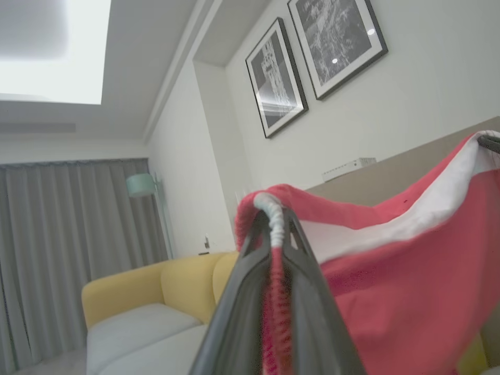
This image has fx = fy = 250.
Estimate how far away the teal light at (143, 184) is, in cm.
267.9
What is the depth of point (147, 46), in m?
2.028
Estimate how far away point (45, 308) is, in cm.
254.4
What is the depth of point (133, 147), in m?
3.446
